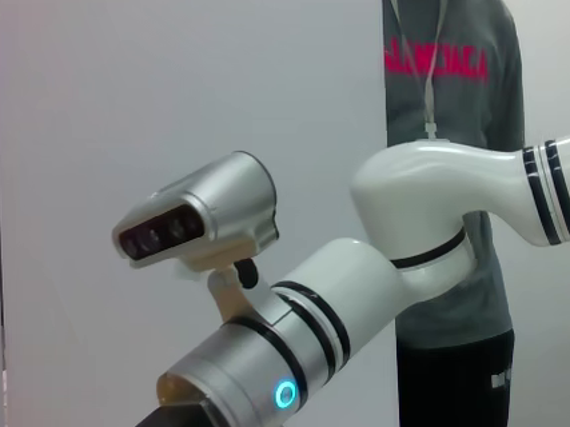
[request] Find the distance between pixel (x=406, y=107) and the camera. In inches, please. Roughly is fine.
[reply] 44 in
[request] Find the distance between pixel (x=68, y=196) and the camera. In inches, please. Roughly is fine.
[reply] 33 in
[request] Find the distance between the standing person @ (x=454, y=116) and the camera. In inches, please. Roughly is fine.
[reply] 45 in
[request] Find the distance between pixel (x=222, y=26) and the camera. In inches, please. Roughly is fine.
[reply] 32 in
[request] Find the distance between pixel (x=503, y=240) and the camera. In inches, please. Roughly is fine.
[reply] 98 in
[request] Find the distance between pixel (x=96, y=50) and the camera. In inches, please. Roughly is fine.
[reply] 33 in
